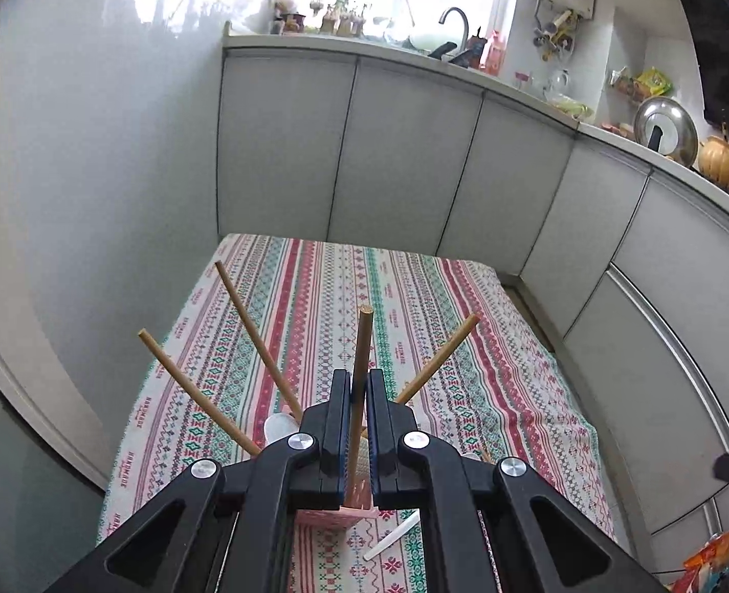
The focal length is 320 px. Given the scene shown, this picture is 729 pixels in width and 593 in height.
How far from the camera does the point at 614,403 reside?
2.150 feet

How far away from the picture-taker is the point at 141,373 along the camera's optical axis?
57.1cm

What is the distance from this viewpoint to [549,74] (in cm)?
109.1

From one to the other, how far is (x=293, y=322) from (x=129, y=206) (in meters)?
0.407

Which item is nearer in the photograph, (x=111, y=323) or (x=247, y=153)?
(x=111, y=323)

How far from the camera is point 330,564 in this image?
20.4 cm

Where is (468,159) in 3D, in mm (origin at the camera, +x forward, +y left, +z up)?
(932, -346, 452)

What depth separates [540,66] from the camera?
1099 mm

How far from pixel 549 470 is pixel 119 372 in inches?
29.41

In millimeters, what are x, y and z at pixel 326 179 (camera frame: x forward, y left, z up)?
(955, 122, 374)

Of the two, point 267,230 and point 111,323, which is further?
point 267,230

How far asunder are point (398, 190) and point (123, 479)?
1015mm

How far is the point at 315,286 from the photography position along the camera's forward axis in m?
0.521

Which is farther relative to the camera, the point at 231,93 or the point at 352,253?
the point at 231,93

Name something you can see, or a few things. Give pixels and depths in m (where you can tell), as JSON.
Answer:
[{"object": "brown wooden chopstick", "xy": [361, 358]}, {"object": "white plastic utensil handle", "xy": [392, 537], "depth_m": 0.230}, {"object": "pink plastic slotted utensil holder", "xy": [335, 517]}]

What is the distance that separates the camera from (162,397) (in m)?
0.294

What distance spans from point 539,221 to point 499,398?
3.124 ft

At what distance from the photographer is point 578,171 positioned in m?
0.869
